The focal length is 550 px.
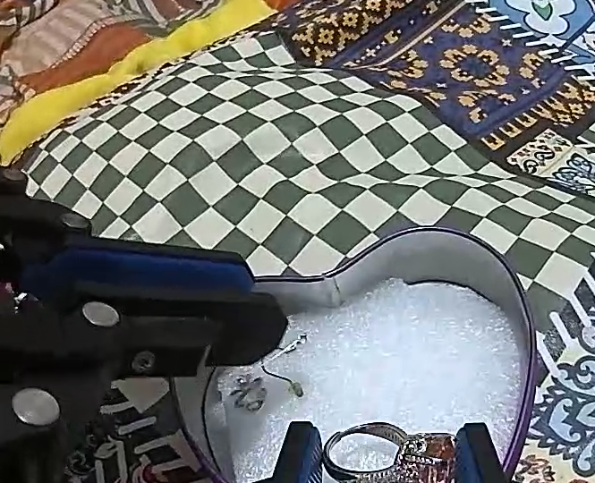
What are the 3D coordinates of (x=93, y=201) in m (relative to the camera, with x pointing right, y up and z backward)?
(-0.089, 0.019, -0.230)

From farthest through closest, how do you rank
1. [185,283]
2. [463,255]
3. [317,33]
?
1. [317,33]
2. [463,255]
3. [185,283]

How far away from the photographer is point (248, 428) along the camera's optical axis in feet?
0.465

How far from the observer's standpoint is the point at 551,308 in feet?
0.536

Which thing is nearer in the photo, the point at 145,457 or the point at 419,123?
the point at 145,457

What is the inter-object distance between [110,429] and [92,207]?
0.099 metres

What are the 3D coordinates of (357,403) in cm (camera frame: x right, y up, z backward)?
(1.5, -4.2, -13.9)

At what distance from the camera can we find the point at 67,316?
0.092m

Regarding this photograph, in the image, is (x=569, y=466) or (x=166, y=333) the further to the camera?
(x=569, y=466)

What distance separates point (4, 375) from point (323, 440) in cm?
8.3

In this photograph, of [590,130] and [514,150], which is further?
[590,130]

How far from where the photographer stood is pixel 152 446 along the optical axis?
166 millimetres

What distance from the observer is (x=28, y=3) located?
75.5cm

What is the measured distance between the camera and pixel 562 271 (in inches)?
6.65

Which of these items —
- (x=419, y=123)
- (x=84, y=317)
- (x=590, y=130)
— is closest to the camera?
(x=84, y=317)

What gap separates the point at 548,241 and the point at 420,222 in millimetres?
48

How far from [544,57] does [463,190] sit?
0.544 ft

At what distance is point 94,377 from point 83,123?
21.4cm

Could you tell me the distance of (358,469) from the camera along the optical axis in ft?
0.395

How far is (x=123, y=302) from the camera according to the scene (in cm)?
10.5

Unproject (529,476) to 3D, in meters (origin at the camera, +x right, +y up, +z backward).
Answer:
(0.064, -0.065, -0.135)

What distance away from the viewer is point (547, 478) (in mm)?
133

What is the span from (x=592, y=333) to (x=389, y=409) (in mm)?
73
